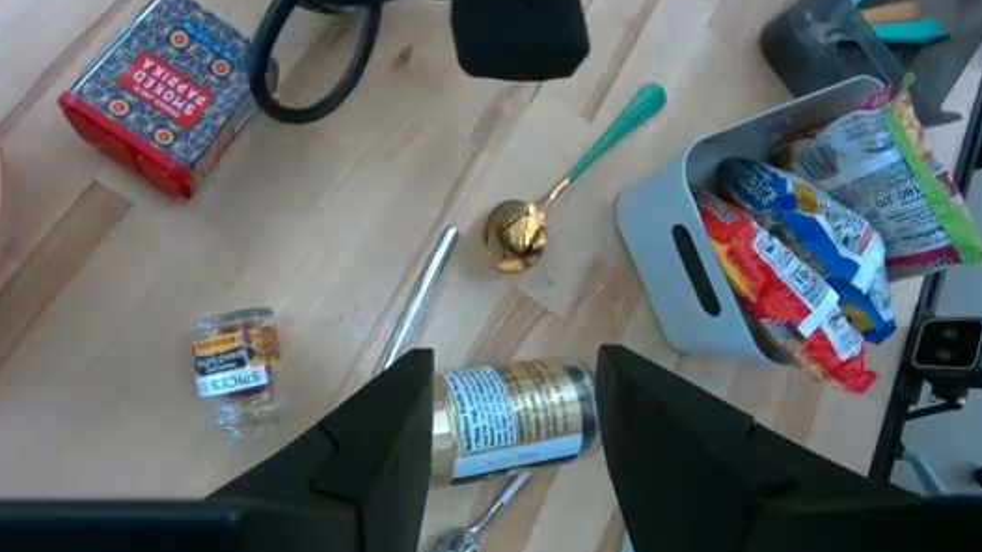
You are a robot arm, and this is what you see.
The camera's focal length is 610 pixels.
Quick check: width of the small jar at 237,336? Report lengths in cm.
3.7 cm

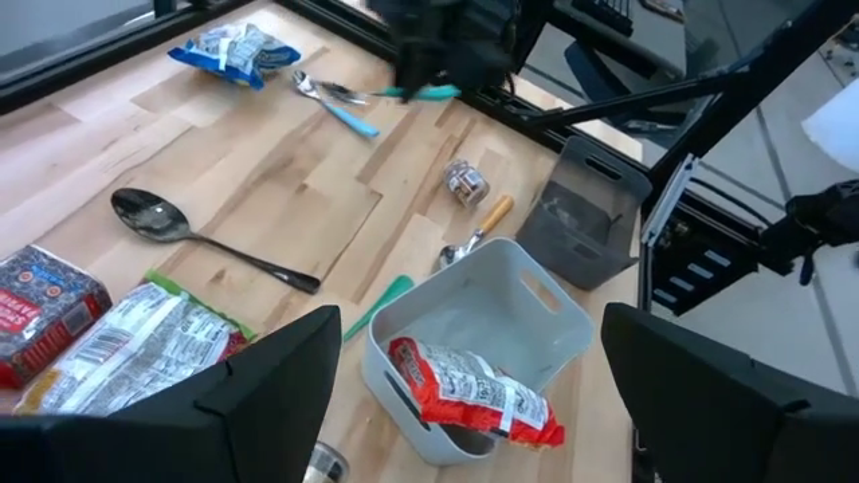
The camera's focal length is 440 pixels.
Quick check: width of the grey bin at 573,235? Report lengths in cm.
14.1 cm

